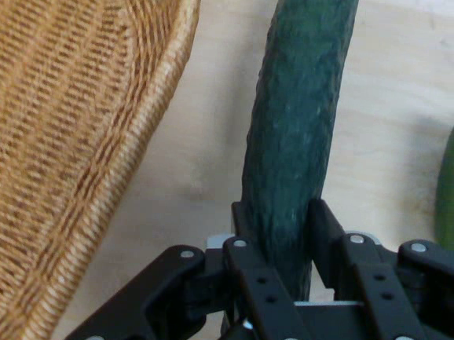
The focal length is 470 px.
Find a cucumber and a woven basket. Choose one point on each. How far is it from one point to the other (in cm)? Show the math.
Cucumber: at (289, 140), depth ~ 18.5 cm
Woven basket: at (65, 73), depth ~ 28.2 cm
Gap in the image plane ~ 12.4 cm
Depth gap = 28.2 - 18.5 = 9.7 cm
Distance = sqrt(gap in the image plane**2 + depth gap**2) = sqrt(12.4**2 + 9.7**2) = 15.7 cm
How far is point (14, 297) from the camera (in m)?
0.249
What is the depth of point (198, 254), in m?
0.145
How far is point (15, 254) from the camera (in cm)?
25.6
